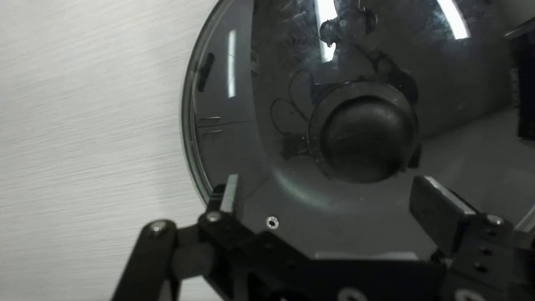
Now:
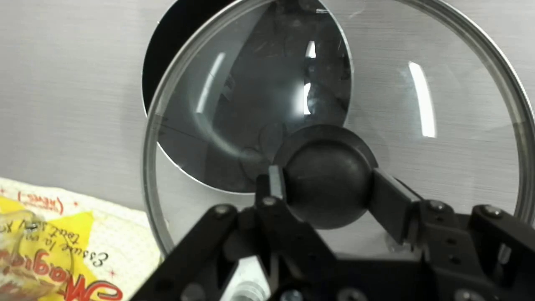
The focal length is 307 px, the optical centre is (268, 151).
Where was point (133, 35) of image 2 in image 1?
[142, 89]
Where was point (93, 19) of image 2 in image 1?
[87, 86]
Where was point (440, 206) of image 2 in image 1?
on the gripper
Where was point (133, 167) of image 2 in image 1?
hidden
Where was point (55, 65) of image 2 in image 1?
[61, 156]
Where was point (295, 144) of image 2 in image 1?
moved
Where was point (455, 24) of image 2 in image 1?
out of view
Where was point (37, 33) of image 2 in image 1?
[28, 124]
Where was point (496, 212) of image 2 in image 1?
on the gripper
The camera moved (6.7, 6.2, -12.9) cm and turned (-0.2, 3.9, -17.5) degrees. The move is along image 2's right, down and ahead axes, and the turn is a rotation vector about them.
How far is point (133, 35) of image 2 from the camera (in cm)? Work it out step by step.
Same point in image 1: (142, 89)
Lens distortion: small
With the camera's turn undone = (142, 89) rotated by (0.2, -3.9, 17.5) degrees = (143, 47)
Parallax in y = 47 - 35 = 12 px
Pixels from centre = 47 - 151 = -104 px
Depth = (focal length * move down - pixels from centre * move ahead) / parallax = (307 * 6.2 - (-104) * (-12.9)) / 12 = (1903.4 - 1341.6) / 12 = 561.8 / 12 = 46.8 cm
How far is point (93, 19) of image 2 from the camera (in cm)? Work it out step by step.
Same point in image 1: (87, 86)
Lens distortion: small
With the camera's turn undone = (87, 86) rotated by (0.2, -3.9, 17.5) degrees = (88, 25)
Parallax in y = 25 - 19 = 6 px, too small to triangulate
Estimated depth ~ 48.3 cm
